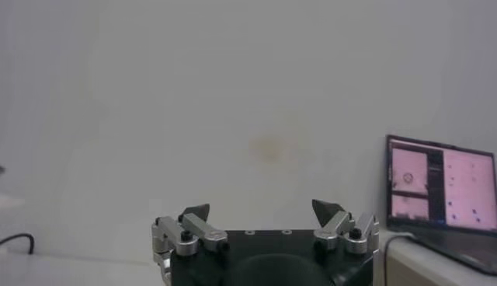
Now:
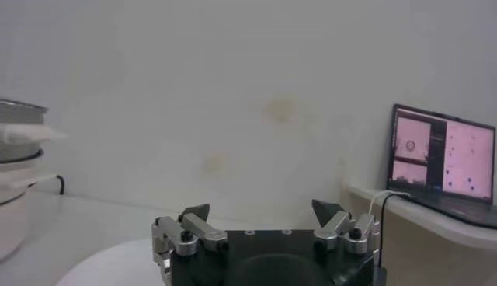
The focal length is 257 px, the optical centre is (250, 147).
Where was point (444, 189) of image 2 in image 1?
[448, 223]
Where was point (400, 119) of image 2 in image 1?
[394, 150]
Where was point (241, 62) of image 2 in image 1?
[225, 101]
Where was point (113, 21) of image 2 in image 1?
[92, 65]
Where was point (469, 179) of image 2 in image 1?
[474, 211]
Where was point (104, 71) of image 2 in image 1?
[81, 116]
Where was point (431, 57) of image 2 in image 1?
[419, 85]
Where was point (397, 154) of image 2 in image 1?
[394, 188]
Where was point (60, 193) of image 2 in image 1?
[30, 253]
